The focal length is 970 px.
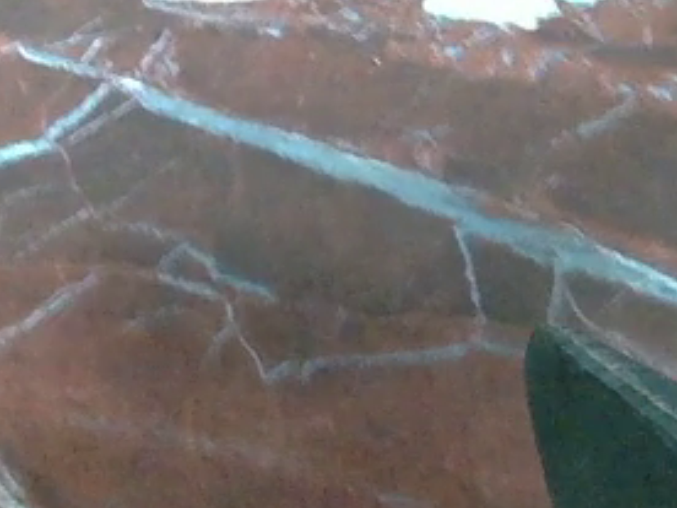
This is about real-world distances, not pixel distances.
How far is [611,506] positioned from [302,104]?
0.12m

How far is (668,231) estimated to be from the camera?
0.674ft

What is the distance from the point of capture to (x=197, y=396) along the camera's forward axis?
18.6 cm

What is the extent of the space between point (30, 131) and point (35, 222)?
22 millimetres

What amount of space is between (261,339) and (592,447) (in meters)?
0.08

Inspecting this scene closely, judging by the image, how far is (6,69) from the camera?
8.27 inches

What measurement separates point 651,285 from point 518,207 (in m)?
0.03

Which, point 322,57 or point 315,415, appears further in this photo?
point 322,57

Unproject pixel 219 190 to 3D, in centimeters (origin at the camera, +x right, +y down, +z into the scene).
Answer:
(-2.5, -1.3, 20.2)

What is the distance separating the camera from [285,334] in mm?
191

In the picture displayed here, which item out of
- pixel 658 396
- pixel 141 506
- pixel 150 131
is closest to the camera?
pixel 658 396

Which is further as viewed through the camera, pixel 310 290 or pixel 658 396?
pixel 310 290

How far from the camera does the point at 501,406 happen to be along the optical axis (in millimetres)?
189

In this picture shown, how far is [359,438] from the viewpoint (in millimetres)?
185

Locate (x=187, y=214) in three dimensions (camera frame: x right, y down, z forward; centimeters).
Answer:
(-3.2, -0.8, 20.0)

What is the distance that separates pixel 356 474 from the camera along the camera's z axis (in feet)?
0.60

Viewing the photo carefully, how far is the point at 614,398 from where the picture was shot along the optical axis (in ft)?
0.39

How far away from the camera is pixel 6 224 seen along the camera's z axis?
0.20 metres

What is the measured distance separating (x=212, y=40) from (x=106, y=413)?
87mm

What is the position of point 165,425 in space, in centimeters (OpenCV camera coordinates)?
(-3.3, 3.3, 18.3)

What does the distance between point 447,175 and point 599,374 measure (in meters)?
0.09

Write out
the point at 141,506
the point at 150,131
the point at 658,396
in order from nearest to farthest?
the point at 658,396
the point at 141,506
the point at 150,131

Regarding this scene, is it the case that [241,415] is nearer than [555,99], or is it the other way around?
[241,415]
